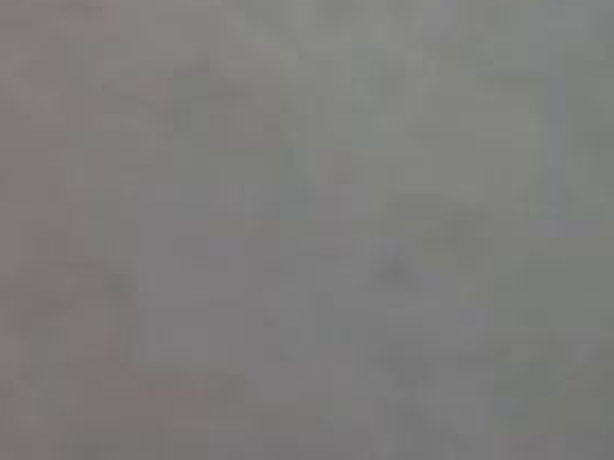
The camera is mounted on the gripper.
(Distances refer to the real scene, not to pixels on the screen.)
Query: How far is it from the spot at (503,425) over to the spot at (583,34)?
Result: 17.8 cm
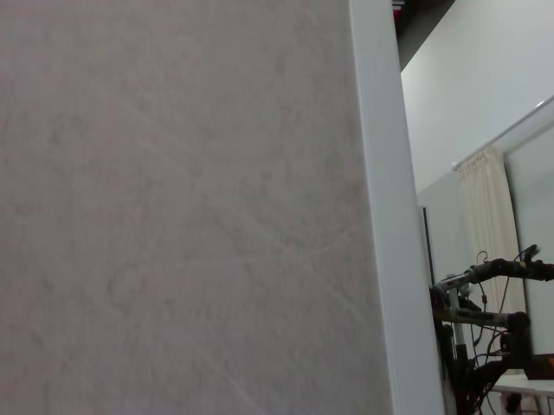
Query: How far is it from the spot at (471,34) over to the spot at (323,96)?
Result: 352.2 cm
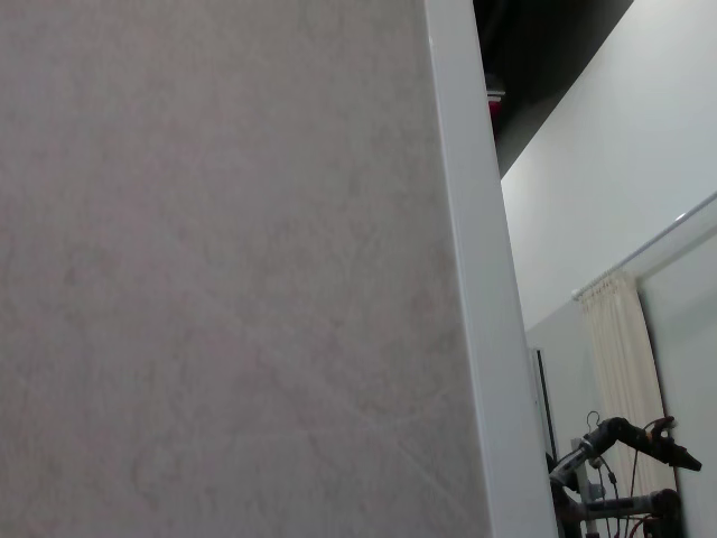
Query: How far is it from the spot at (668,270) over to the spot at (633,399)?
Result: 63.6 cm
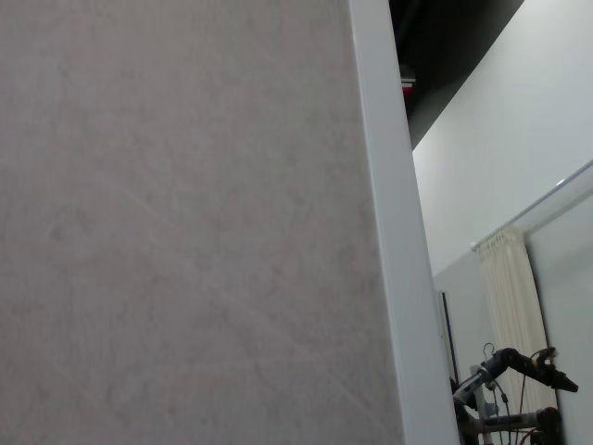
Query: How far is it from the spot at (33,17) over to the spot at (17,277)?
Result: 34.5 cm
